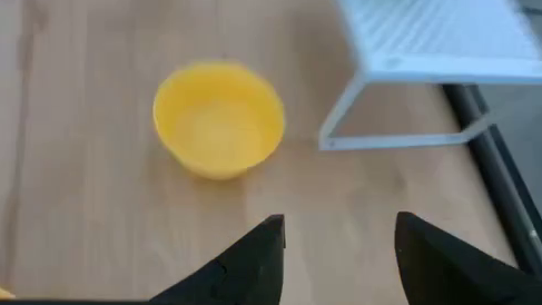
1. In this picture, how far from the camera is the yellow bowl at (219, 120)? Answer in cm. No need to be exact.
38cm.
2. In this picture, how far from the camera is point (405, 255)? Answer in cm. No need to be exact.
9cm.
3. In this picture, how far from the camera is point (111, 233)? Answer in cm. No need to be exact.
31cm.
4. In this picture, how far from the camera is the white rack at (434, 30)? Answer in cm. No need to be exact.
32cm.
